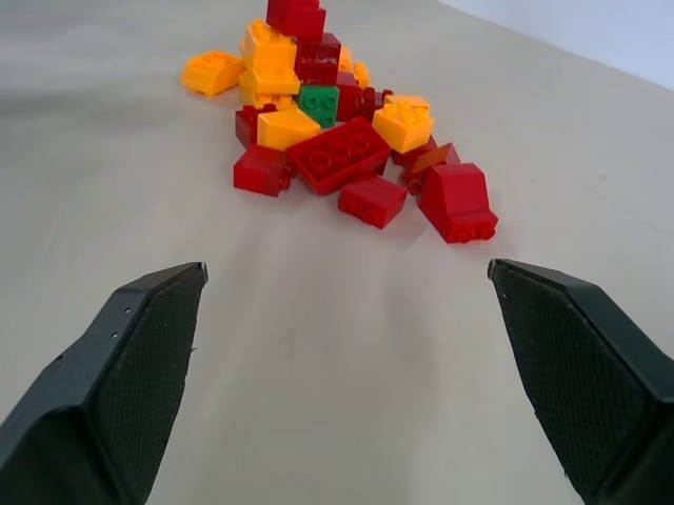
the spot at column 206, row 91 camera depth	0.332 m
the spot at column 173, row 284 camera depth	0.082 m
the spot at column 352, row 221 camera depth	0.245 m
